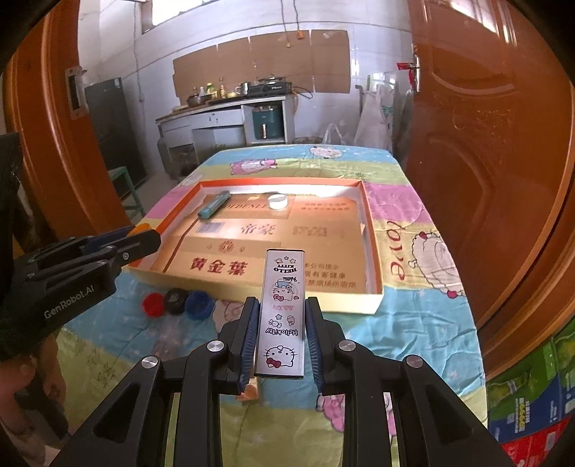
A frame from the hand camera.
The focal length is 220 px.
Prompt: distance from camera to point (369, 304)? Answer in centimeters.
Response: The depth is 18.7 centimeters.

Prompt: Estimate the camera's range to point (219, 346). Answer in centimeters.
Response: Roughly 7.8 centimeters.

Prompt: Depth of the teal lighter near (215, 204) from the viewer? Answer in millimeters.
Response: Its depth is about 355 millimeters.

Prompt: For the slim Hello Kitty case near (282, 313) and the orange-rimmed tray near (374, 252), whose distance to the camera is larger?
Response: The orange-rimmed tray is deeper.

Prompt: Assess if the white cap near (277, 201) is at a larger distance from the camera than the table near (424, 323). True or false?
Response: True

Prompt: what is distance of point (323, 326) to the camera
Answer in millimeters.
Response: Around 94 millimeters.

